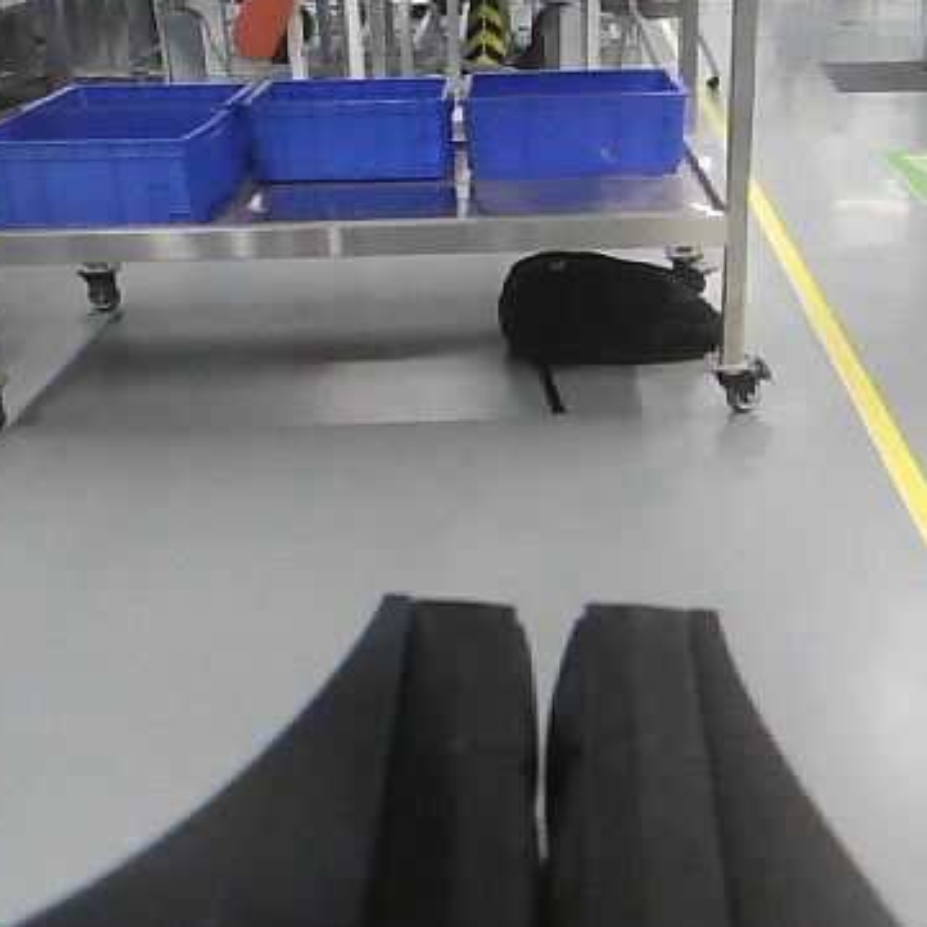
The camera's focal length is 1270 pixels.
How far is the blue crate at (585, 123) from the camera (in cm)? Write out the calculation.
Real span ≈ 43.4 cm
Endpoints: (468, 126), (684, 122)
Apparent span = √((684 - 468)² + (126 - 122)²) = 216 px
Distance = focal length · real span / apparent span = 1270 · 43.4 / 216 = 255.2 cm
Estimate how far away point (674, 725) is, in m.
0.096
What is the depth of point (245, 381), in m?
2.576
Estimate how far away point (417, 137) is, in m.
2.577
